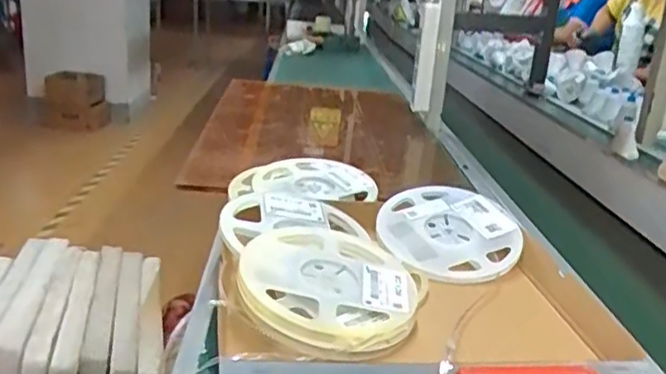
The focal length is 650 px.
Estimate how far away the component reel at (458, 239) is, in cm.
79.4
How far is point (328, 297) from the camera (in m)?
0.629
